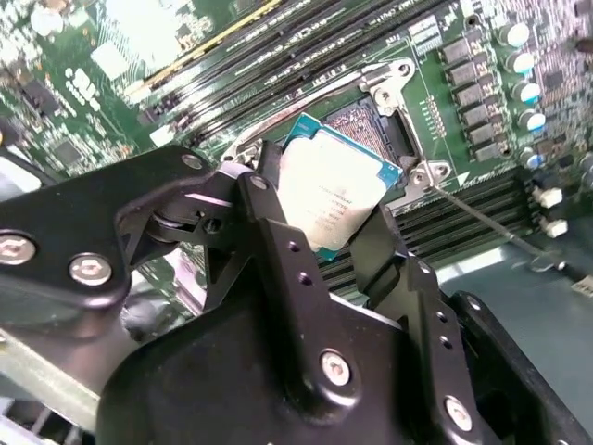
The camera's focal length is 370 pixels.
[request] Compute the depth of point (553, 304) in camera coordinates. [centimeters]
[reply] 17.7 centimeters
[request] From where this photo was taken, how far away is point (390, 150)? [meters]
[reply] 0.182 meters
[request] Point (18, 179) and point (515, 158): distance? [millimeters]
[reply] 277 millimeters
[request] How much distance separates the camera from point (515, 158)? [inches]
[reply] 7.3 inches
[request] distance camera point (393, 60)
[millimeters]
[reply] 162 millimeters
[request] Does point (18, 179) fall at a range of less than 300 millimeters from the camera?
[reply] yes
